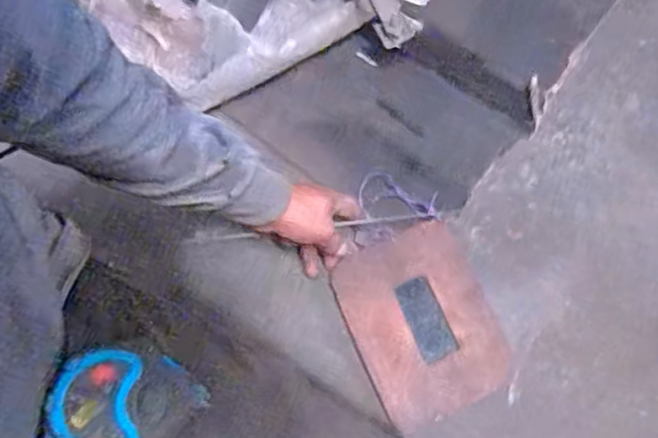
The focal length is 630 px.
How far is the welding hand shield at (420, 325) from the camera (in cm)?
73.6
